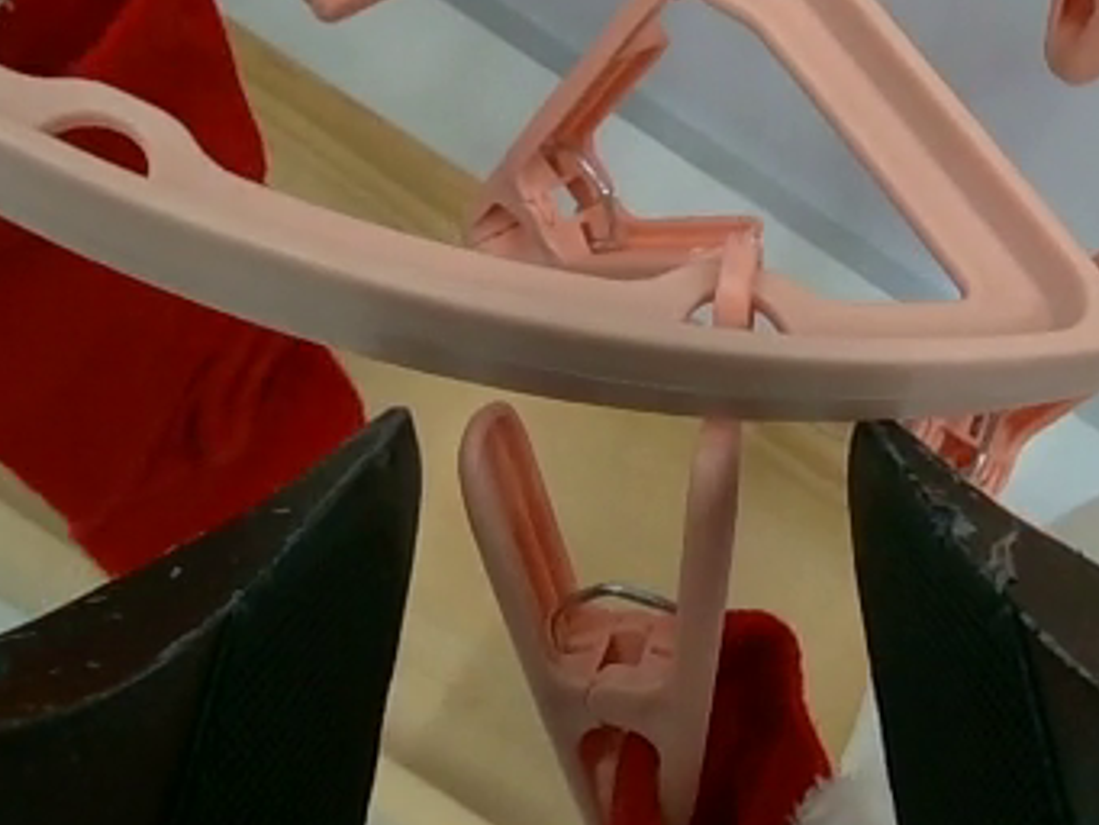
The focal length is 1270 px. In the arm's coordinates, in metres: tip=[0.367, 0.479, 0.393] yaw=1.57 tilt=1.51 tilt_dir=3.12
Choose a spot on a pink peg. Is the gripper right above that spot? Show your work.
Pink peg: at (597, 652)
Spot straight below the gripper: (628, 429)
Gap right in the image ≈ 0.000 m
Gap up in the image ≈ -0.023 m
Image right, in the arm's axes = (cos(yaw), sin(yaw)) = (cos(1.57), sin(1.57)) = (0.001, 1.000)
Image up, in the arm's axes = (-sin(yaw), cos(yaw)) = (-1.000, 0.001)
Move = gap right * image right + gap up * image up = 0.000 * (0.001, 1.000) + (-0.023) * (-1.000, 0.001) = (0.023, 0.000) m
New position = tip + move = (0.367, 0.479) + (0.023, 0.000) = (0.390, 0.479) m
Distance to move = sqrt(0.023^2 + 0.000^2) = 0.023 m
Lined up (within 0.02 m)? 0.023 >= 0.02, so no
